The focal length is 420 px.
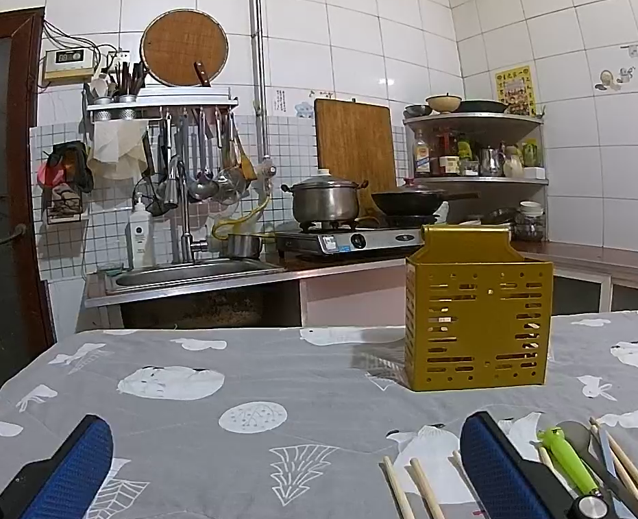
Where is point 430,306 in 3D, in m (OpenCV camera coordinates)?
(0.110, 0.045, 0.405)

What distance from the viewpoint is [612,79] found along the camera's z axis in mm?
1542

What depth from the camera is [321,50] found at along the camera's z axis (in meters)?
1.893

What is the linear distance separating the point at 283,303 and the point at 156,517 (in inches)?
43.21

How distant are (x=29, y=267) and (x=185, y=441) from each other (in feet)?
4.687

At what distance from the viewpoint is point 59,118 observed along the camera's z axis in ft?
4.426

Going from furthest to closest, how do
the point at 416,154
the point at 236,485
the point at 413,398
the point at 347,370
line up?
the point at 416,154, the point at 347,370, the point at 413,398, the point at 236,485

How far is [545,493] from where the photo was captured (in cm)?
6.7

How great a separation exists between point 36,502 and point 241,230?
167.3 cm

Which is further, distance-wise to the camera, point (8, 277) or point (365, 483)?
point (8, 277)

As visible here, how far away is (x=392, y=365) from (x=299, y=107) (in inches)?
63.37

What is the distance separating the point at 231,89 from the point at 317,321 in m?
1.054

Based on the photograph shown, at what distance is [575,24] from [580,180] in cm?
83.3

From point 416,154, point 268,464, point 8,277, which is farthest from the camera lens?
point 416,154

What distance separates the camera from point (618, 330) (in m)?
0.536

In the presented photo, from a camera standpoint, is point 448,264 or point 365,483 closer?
point 365,483

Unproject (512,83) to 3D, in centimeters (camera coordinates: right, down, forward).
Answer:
(110.3, -100.9, 207.3)

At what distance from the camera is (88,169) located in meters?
1.323

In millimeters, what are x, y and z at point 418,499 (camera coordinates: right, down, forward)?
(68, 154, 240)

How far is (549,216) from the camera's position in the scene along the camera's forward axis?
200.4 centimetres

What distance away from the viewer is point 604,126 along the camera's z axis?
1640 mm

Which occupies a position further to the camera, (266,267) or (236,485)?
(266,267)

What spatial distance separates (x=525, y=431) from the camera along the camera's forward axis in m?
0.310
